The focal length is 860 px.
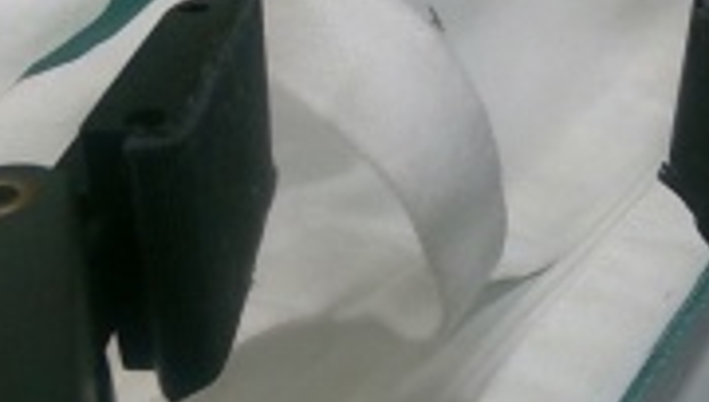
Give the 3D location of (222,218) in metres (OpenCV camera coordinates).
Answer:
(-0.013, 0.002, 0.091)

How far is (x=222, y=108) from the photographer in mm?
92

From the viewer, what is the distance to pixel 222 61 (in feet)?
0.310

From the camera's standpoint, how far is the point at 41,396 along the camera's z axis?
0.060 metres

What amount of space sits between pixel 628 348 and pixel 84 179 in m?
0.126

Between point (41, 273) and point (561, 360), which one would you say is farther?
point (561, 360)

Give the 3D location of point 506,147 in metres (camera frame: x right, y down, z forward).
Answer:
(0.042, -0.015, 0.232)

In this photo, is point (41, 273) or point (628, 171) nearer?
point (41, 273)

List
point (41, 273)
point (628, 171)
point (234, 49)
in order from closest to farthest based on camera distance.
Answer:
point (41, 273) → point (234, 49) → point (628, 171)

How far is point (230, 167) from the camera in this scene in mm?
95

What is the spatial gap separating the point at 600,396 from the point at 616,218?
5.1cm

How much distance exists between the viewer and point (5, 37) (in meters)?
0.226

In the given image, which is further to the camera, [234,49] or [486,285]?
[486,285]

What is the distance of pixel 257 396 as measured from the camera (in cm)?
17.0

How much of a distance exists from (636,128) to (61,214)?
7.38 inches

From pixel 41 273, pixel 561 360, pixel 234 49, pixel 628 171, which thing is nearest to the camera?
pixel 41 273

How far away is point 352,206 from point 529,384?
58 mm

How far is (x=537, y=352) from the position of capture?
0.568 ft

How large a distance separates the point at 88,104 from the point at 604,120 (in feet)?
0.445

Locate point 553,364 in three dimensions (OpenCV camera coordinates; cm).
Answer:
(4.0, 3.3, 17.2)

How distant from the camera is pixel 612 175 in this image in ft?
0.733

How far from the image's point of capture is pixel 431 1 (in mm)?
241

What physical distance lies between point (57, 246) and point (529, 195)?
0.165 m
